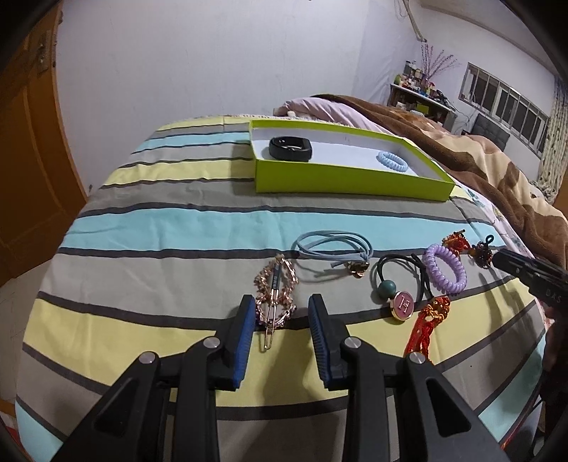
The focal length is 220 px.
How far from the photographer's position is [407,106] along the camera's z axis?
1765 millimetres

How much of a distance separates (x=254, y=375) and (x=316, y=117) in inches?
27.91

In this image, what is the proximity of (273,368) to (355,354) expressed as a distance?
0.171 ft

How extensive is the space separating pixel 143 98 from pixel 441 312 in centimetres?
130.3

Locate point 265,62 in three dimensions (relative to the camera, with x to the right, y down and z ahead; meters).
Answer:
(-0.094, -1.095, 0.980)

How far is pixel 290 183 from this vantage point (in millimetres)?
199

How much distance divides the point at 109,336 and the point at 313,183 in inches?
8.25

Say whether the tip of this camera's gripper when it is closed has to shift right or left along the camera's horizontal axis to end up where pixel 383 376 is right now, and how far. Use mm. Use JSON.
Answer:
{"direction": "right", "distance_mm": 35}

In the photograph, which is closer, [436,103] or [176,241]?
[176,241]

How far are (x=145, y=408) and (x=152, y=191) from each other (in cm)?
20.6

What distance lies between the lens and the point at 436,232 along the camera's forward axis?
19.8 cm

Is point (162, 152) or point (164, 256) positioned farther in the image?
point (162, 152)

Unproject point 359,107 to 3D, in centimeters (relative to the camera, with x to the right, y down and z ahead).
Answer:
(26.3, -45.8, 59.3)

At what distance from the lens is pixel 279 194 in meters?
0.205

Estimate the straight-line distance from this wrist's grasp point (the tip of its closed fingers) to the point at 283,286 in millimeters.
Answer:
10

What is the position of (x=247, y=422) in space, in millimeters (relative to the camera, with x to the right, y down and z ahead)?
(-16, 87, 80)

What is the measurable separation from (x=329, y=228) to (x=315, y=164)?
0.198 feet

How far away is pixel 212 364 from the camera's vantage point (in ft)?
0.227

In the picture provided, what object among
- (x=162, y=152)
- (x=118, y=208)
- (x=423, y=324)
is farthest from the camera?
(x=162, y=152)

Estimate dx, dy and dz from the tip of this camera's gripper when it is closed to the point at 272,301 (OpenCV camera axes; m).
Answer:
(-0.005, 0.000, -0.002)

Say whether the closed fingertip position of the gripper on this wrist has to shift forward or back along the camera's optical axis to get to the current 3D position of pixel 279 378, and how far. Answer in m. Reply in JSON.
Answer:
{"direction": "back", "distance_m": 0.032}

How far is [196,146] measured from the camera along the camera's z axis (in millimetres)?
276

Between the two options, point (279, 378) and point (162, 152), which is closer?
point (279, 378)

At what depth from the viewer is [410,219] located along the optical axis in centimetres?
20.6

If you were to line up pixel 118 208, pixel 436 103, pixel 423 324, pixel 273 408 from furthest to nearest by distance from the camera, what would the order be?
pixel 436 103, pixel 118 208, pixel 423 324, pixel 273 408

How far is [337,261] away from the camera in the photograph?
0.515ft

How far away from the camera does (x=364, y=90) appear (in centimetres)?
154.5
